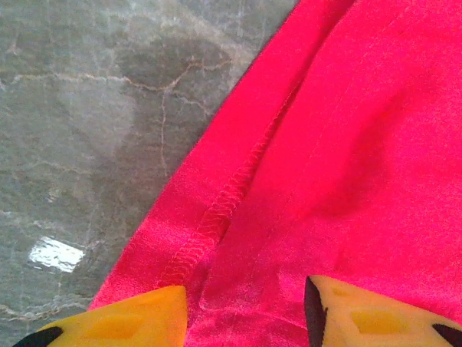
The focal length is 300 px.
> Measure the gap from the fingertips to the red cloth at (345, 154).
2in
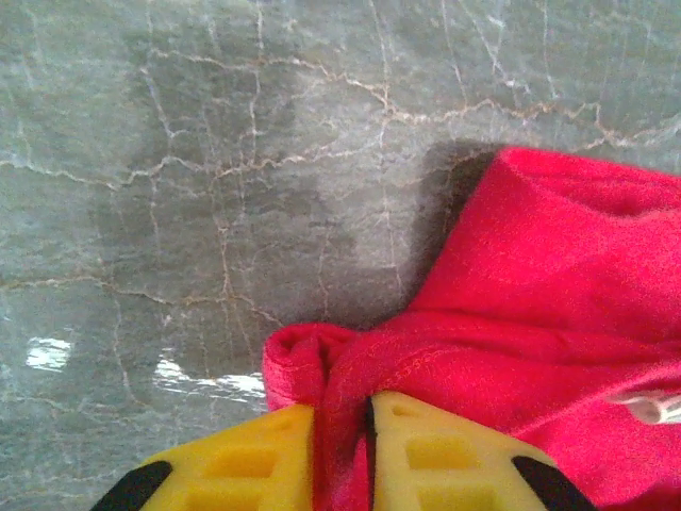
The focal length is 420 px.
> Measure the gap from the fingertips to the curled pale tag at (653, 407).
3in
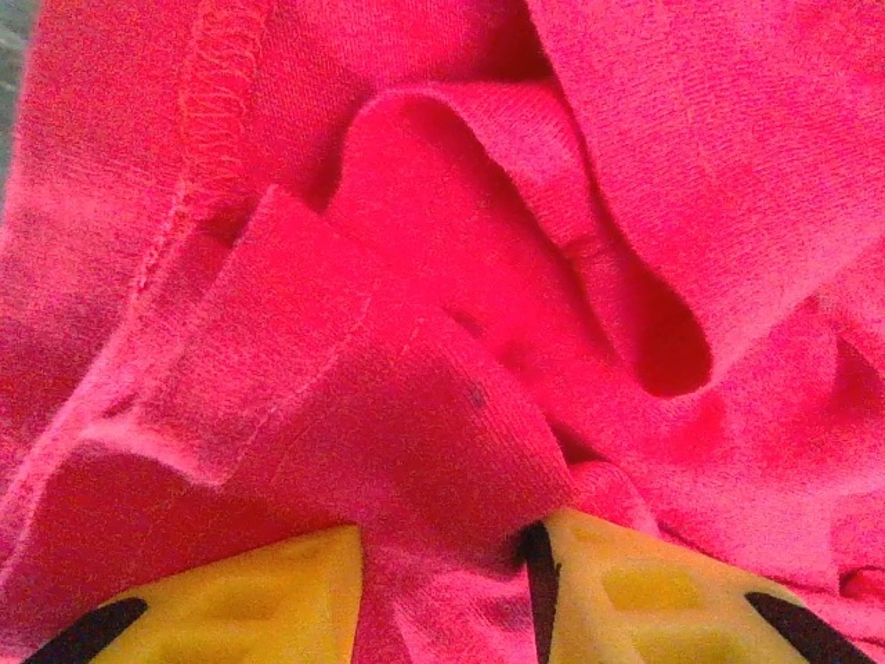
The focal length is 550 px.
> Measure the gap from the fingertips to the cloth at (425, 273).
2in
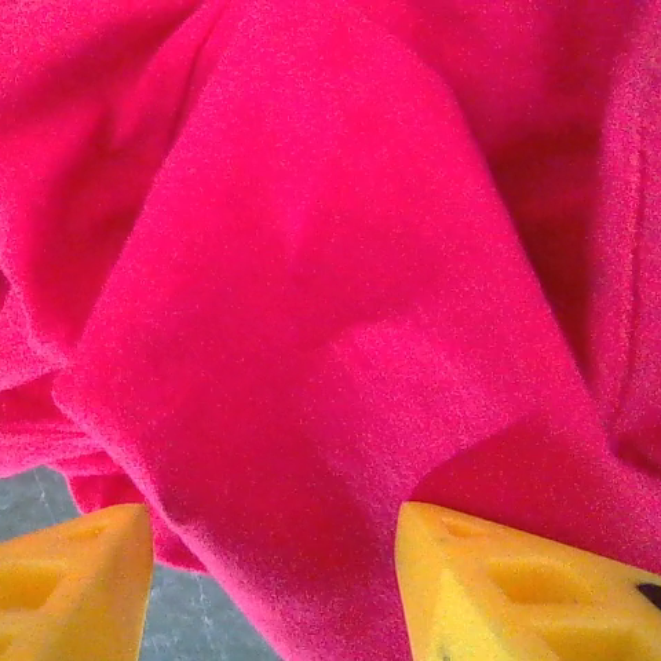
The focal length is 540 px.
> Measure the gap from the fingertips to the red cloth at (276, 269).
2in
